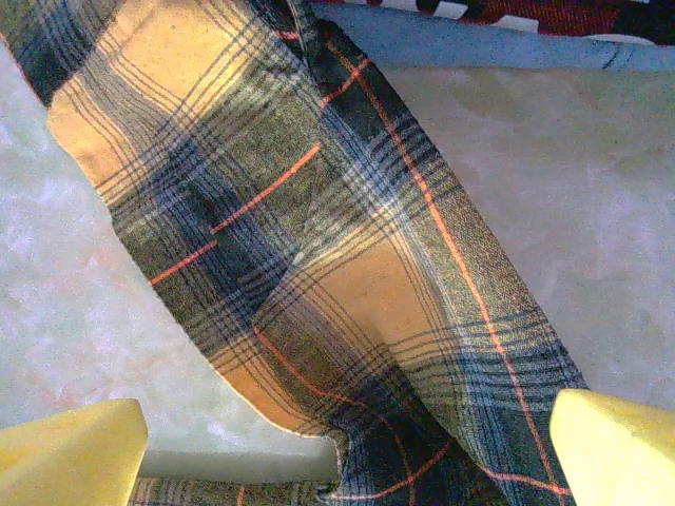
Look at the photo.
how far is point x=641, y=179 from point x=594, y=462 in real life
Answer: about 12.8 centimetres
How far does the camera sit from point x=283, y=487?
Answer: about 17.0 centimetres
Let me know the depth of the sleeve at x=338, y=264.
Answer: about 15.5 centimetres
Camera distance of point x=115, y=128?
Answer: about 16.3 centimetres
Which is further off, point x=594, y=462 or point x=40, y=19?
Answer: point x=40, y=19
